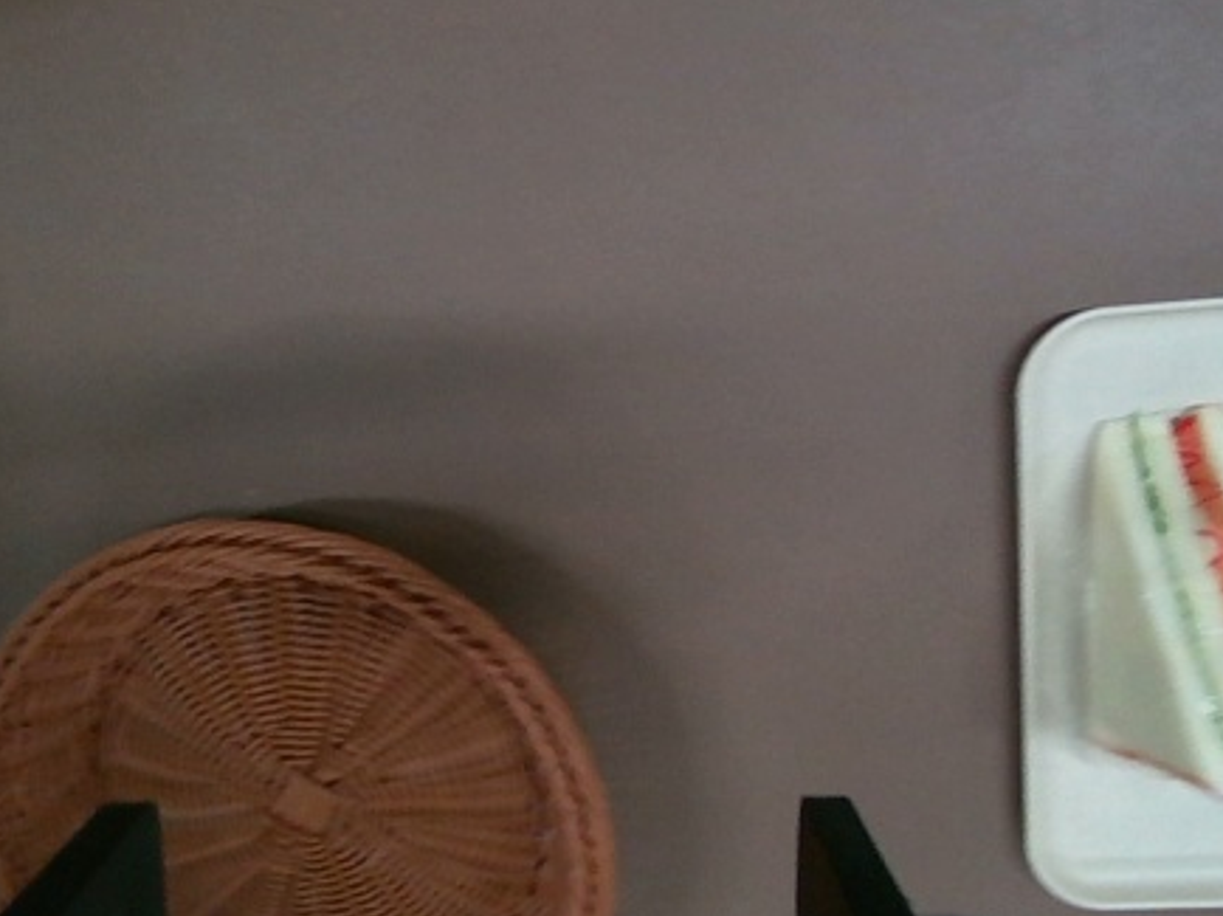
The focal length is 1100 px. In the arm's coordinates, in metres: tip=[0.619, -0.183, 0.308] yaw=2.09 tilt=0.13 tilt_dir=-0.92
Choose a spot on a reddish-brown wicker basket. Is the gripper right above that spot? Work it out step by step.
Reddish-brown wicker basket: pixel (280, 804)
Going straight down, the gripper lands at: (681, 440)
Gap right in the image ≈ -0.188 m
Gap up in the image ≈ -0.175 m
Image right, in the arm's axes = (cos(yaw), sin(yaw)) = (cos(2.09), sin(2.09)) = (-0.496, 0.868)
Image up, in the arm's axes = (-sin(yaw), cos(yaw)) = (-0.868, -0.496)
Move = gap right × image right + gap up × image up = -0.188 × (-0.496, 0.868) + (-0.175) × (-0.868, -0.496) = (0.245, -0.076) m
Goal = tip + move = (0.619, -0.183) + (0.245, -0.076) = (0.864, -0.259) m
Length of the move = √(0.245² + (-0.076)²) = 0.257 m
Lined up (within 0.02 m)? 0.257 ≥ 0.02, so no
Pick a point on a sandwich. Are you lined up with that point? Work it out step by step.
Sandwich: pixel (1193, 593)
Going straight down, the gripper lands at: (681, 440)
Gap right in the image ≈ 0.191 m
Gap up in the image ≈ -0.045 m
Image right, in the arm's axes = (cos(yaw), sin(yaw)) = (cos(2.09), sin(2.09)) = (-0.496, 0.868)
Image up, in the arm's axes = (-sin(yaw), cos(yaw)) = (-0.868, -0.496)
Move = gap right × image right + gap up × image up = 0.191 × (-0.496, 0.868) + (-0.045) × (-0.868, -0.496) = (-0.056, 0.188) m
Goal = tip + move = (0.619, -0.183) + (-0.056, 0.188) = (0.563, 0.005) m
Length of the move = √((-0.056)² + 0.188²) = 0.196 m
Lined up (within 0.02 m)? 0.196 ≥ 0.02, so no
